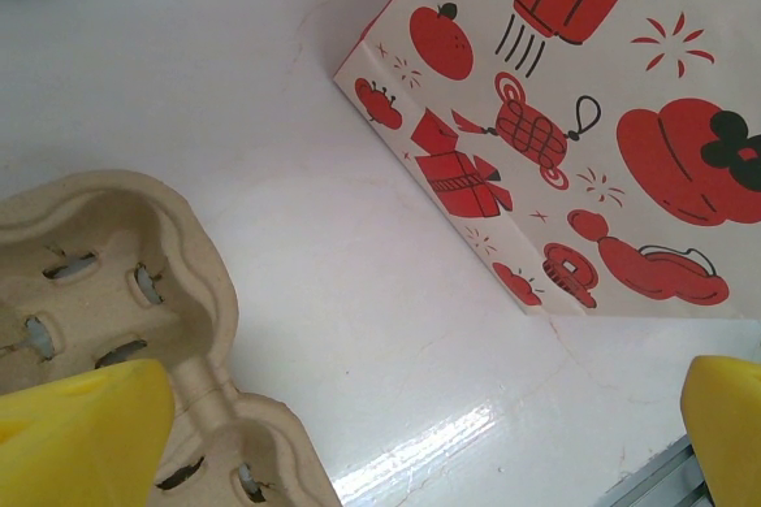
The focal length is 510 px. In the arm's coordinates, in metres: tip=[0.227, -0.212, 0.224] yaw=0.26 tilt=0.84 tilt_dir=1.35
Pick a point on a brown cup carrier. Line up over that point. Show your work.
Brown cup carrier: pixel (113, 276)
Spot straight below the gripper: (248, 354)
Offset right in the picture ≈ -0.067 m
Offset up in the picture ≈ 0.036 m
Picture right, in the arm's axes = (cos(yaw), sin(yaw)) = (cos(0.26), sin(0.26)) = (0.966, 0.257)
Picture up, in the arm's axes = (-sin(yaw), cos(yaw)) = (-0.257, 0.966)
Move = offset right * picture right + offset up * picture up = -0.067 * (0.966, 0.257) + 0.036 * (-0.257, 0.966) = (-0.074, 0.018) m
Goal = tip + move = (0.227, -0.212) + (-0.074, 0.018) = (0.153, -0.194) m
Distance to move = sqrt((-0.074)^2 + 0.018^2) = 0.076 m
Already lined up (within 0.02 m)? 0.076 >= 0.02, so no
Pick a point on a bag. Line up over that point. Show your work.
Bag: pixel (608, 104)
Spot straight below the gripper: (248, 354)
Offset right in the picture ≈ 0.091 m
Offset up in the picture ≈ 0.088 m
Picture right, in the arm's axes = (cos(yaw), sin(yaw)) = (cos(0.26), sin(0.26)) = (0.966, 0.257)
Picture up, in the arm's axes = (-sin(yaw), cos(yaw)) = (-0.257, 0.966)
Move = offset right * picture right + offset up * picture up = 0.091 * (0.966, 0.257) + 0.088 * (-0.257, 0.966) = (0.065, 0.108) m
Goal = tip + move = (0.227, -0.212) + (0.065, 0.108) = (0.292, -0.104) m
Distance to move = sqrt(0.065^2 + 0.108^2) = 0.126 m
Already lined up (within 0.02 m)? 0.126 >= 0.02, so no
